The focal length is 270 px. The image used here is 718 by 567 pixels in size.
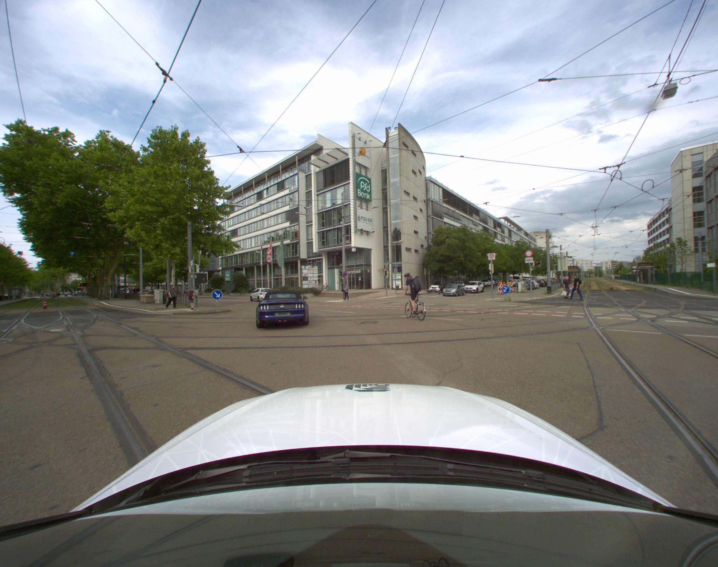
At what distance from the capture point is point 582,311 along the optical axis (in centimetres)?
1231

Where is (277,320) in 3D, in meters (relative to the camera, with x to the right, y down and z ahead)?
(-2.89, 1.25, 8.93)

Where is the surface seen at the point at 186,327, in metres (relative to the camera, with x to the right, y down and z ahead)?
(-7.10, 1.79, 10.75)

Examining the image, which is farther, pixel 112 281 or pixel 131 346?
pixel 112 281

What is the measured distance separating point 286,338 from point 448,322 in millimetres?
5823

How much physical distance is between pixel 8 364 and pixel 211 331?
4385mm

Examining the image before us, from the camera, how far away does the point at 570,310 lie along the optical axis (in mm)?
12956

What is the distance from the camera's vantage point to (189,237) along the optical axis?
69.5 feet

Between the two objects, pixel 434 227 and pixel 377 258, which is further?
pixel 434 227

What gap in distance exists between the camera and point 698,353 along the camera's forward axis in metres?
5.10

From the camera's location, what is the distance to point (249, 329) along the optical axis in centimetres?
974

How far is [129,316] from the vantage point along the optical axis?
16.3 m

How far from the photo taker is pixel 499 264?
62.2 m

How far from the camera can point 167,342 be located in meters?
7.74

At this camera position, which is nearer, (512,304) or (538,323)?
(538,323)

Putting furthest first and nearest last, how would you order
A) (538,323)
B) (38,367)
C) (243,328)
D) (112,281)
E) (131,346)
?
(112,281), (243,328), (538,323), (131,346), (38,367)

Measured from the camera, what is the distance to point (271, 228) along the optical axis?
5567cm

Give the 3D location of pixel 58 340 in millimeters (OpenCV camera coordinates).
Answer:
(-9580, 1832, 8432)

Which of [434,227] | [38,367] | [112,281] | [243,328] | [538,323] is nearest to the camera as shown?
[38,367]

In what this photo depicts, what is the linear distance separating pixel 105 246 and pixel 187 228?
85.8 feet

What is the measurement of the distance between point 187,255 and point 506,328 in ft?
89.9

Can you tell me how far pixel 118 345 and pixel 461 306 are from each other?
53.2 feet

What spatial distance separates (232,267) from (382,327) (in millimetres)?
67014
